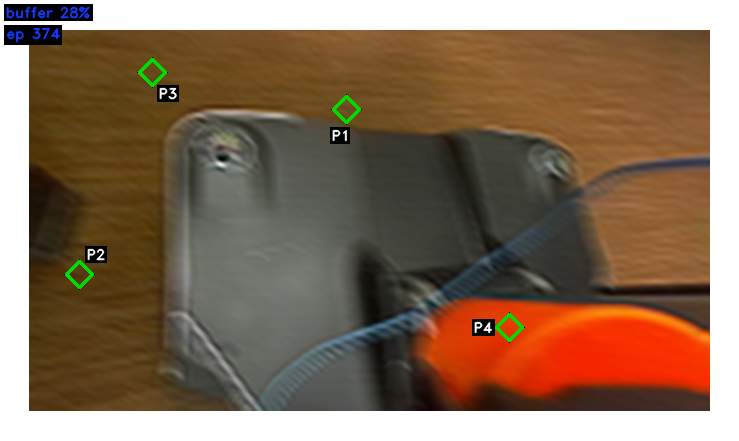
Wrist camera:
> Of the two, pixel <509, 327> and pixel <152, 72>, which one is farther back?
Pixel <152, 72> is further away.
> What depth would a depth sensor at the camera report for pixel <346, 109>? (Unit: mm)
About 681 millimeters from the camera.
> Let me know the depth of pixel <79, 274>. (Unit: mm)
484 millimeters, roughly.
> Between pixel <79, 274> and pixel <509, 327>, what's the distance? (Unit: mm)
The distance is about 560 millimeters.
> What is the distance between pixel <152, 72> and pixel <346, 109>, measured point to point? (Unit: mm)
I'd say 324 millimeters.
